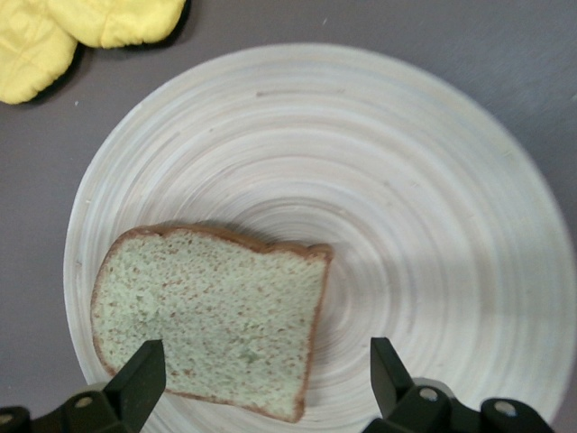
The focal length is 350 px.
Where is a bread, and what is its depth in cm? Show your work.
Pixel: (231, 301)
Endpoints: (93, 294), (314, 334)
Apparent span = sqrt((314 - 93)^2 + (334 - 294)^2) = 225 px
Real span ≈ 14.4 cm
Distance = focal length * real span / apparent span = 350 * 14.4 / 225 = 22.4 cm
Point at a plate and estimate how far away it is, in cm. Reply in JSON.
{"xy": [339, 146], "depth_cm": 20.4}
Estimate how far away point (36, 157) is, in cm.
26.3
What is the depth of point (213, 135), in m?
0.213
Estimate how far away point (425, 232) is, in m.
0.205
